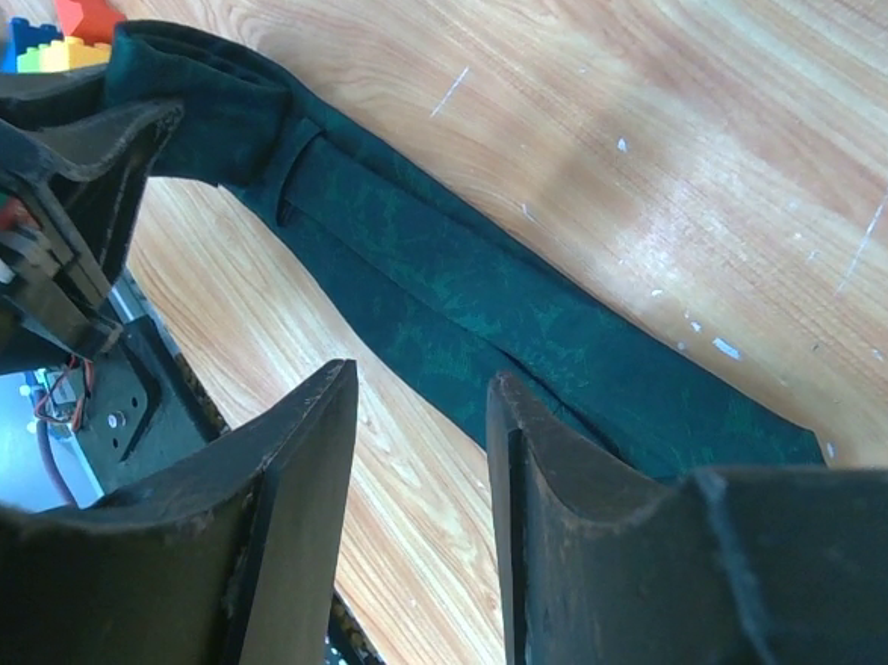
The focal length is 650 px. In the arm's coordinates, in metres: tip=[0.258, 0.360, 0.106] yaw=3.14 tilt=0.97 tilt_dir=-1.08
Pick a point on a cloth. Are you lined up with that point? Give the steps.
Cloth: at (462, 309)
Spot straight below the gripper: (572, 338)
Error right in the image ≈ -0.043 m
Error up in the image ≈ 0.008 m
Image right, in the arm's axes = (cos(yaw), sin(yaw)) = (cos(3.14), sin(3.14)) = (-1.000, 0.002)
Image up, in the arm's axes = (-sin(yaw), cos(yaw)) = (-0.002, -1.000)
Move = error right * image right + error up * image up = -0.043 * (-1.000, 0.002) + 0.008 * (-0.002, -1.000) = (0.043, -0.008) m
Goal = tip + move = (0.258, 0.360) + (0.043, -0.008) = (0.301, 0.352) m
Length of the move = sqrt(0.043^2 + (-0.008)^2) = 0.044 m
Lined up (within 0.02 m)? 0.044 >= 0.02, so no
